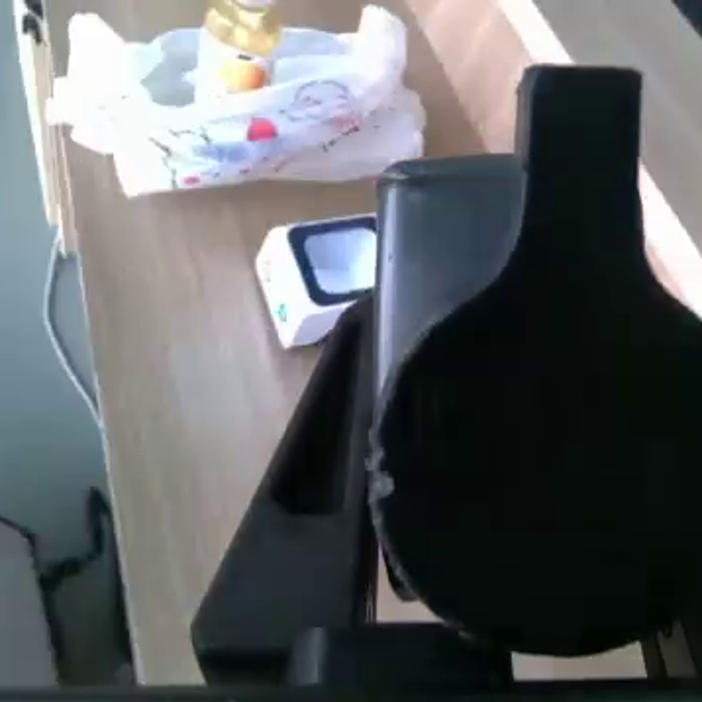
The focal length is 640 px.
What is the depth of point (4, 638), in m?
0.75
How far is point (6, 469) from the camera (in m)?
1.01
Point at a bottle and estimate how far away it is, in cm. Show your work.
Position in the image: (255, 46)
Edges: (199, 50), (275, 50)
Size in the image = 275 − 199 = 76 px
True size ≈ 6.5 cm
Depth = focal length × true size ÷ size in the image = 640 × 6.5 ÷ 76 = 54.7 cm
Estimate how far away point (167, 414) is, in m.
0.46
